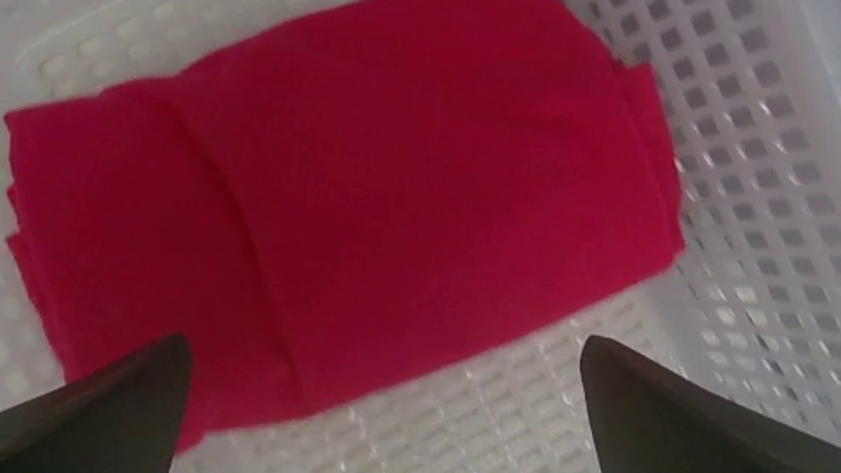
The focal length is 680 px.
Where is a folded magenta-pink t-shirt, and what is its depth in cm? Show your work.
Pixel: (349, 235)
Edges: (36, 307), (657, 95)
Size in pixels = sqrt((657 - 36)^2 + (307 - 95)^2) = 656 px
True size ≈ 21.0 cm
Distance = focal length * true size / size in pixels = 680 * 21.0 / 656 = 21.8 cm
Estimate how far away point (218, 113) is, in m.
0.219
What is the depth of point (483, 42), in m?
0.232
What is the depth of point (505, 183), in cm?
21.9
